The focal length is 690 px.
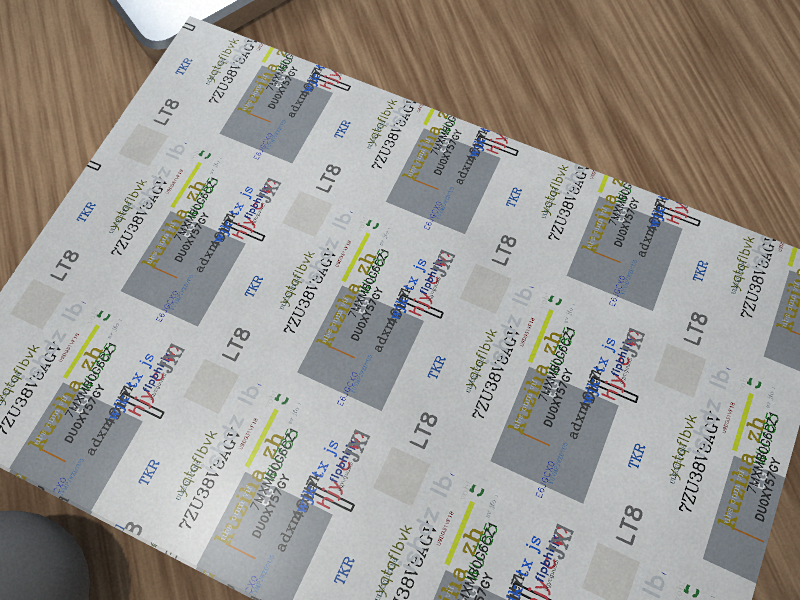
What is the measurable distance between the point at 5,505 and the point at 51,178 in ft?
0.36

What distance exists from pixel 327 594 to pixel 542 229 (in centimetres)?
11.4

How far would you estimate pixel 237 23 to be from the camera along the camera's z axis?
0.844 ft

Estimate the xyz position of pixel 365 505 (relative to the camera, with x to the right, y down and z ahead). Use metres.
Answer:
(-0.009, 0.052, 0.175)

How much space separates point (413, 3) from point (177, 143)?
0.365 ft

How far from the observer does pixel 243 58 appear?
221mm

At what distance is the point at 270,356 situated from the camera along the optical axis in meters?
0.19

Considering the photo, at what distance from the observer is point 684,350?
0.615ft

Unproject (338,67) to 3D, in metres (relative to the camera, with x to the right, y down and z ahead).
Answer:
(-0.023, -0.086, 0.255)

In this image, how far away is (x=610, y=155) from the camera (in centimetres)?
24.1

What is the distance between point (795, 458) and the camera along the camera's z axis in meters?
0.21

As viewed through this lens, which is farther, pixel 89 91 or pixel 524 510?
pixel 89 91

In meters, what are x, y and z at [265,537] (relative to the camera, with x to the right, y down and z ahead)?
(-0.034, 0.059, 0.173)

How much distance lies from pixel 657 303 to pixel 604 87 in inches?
3.83

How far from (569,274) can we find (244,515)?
0.356 ft

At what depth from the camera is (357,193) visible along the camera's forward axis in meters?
0.20

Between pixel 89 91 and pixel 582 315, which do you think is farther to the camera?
pixel 89 91

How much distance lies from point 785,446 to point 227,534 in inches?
5.68

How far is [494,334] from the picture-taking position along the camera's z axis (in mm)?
190

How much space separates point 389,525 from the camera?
17.4 centimetres

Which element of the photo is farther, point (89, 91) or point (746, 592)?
point (89, 91)
